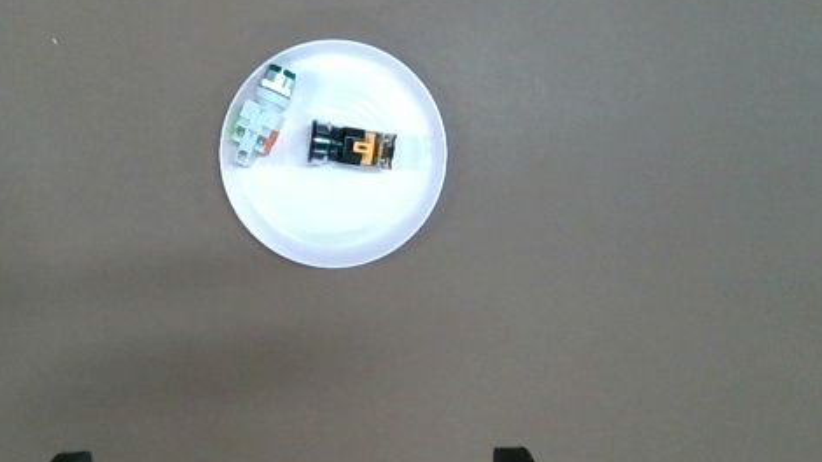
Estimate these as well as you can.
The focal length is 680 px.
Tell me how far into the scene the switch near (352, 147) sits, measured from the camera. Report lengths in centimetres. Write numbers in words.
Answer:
fifty-three centimetres
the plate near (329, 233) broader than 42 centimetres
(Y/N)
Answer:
N
